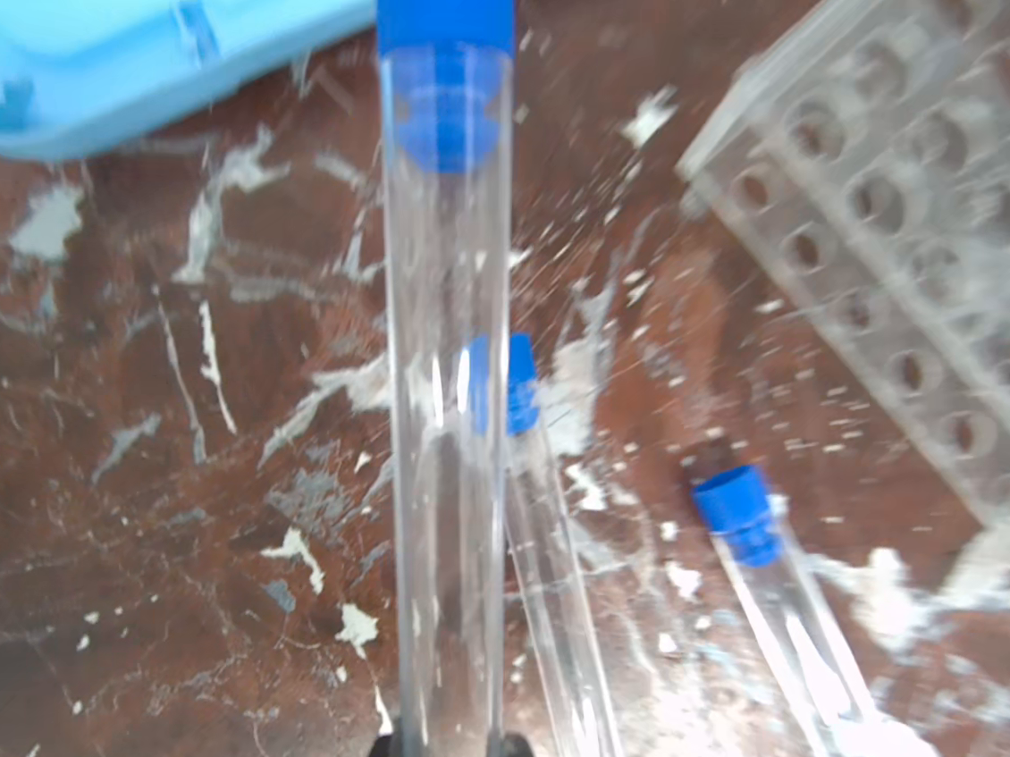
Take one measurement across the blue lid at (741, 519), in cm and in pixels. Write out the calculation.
Actual span ≈ 2.2 cm
Endpoints: (722, 473), (760, 566)
Apparent span = √((760 - 722)² + (566 - 473)²) = 100 px
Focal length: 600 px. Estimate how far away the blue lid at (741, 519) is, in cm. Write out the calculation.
Distance from the camera = focal length · actual span / apparent span = 600 · 2.2 / 100 = 13.2 cm
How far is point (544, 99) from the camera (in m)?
0.158
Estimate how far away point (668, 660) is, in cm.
15.0
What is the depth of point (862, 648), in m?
0.150
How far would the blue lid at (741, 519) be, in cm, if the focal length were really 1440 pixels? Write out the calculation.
Distance from the camera = focal length · actual span / apparent span = 1440 · 2.2 / 100 = 31.7 cm
